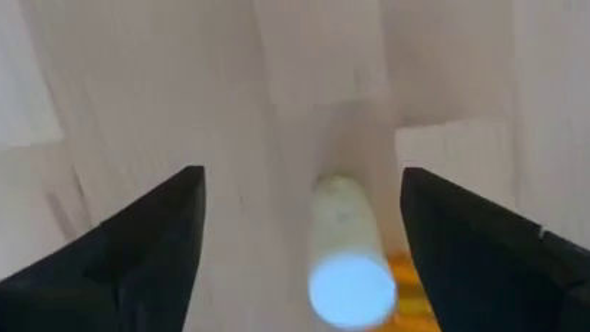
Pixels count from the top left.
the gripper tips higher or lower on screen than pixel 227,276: higher
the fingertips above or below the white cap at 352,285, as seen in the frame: above
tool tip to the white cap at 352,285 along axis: 0.018m
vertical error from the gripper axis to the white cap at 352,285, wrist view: 0.046m down
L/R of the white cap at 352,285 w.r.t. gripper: right
